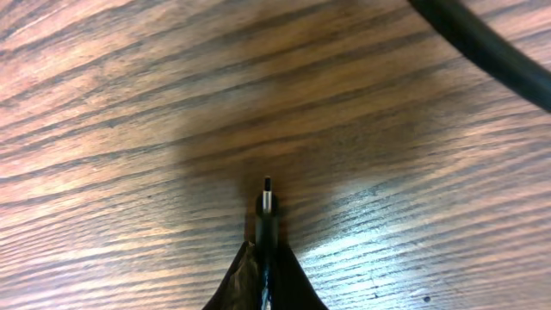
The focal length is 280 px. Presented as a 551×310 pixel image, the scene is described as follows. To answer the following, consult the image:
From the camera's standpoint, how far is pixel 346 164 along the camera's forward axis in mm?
81

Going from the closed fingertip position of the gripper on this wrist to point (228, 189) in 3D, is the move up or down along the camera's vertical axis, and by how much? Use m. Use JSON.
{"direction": "up", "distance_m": 0.024}

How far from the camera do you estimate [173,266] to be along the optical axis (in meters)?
0.106

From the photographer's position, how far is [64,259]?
11.2 centimetres

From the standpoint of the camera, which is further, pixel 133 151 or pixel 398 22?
pixel 133 151

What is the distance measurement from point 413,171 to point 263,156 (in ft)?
0.143

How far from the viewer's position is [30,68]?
7.9cm

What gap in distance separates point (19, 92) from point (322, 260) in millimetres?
109

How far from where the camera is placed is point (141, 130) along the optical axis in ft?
0.274

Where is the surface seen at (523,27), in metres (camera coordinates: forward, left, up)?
(0.062, -0.056, 0.028)

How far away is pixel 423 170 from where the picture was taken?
0.259ft

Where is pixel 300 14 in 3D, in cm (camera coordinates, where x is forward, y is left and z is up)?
(6.6, -0.6, 3.3)

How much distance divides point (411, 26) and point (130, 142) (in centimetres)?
8.3

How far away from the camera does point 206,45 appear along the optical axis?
7.2cm

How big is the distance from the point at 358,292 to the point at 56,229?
116 millimetres

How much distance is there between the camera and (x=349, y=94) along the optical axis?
0.072 meters

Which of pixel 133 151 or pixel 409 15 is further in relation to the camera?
pixel 133 151

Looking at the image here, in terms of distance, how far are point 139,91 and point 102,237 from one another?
0.061m

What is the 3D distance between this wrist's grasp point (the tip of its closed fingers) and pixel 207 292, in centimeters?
3.6

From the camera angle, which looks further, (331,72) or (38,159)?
(38,159)

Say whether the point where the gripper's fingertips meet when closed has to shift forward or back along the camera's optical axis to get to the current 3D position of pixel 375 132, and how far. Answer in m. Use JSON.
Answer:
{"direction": "back", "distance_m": 0.019}

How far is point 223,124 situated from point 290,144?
20 mm

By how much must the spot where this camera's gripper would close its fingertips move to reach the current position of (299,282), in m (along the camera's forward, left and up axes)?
(-0.030, -0.006, 0.005)

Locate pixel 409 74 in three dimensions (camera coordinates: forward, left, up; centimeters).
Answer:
(6.9, -3.4, 2.0)

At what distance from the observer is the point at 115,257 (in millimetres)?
108
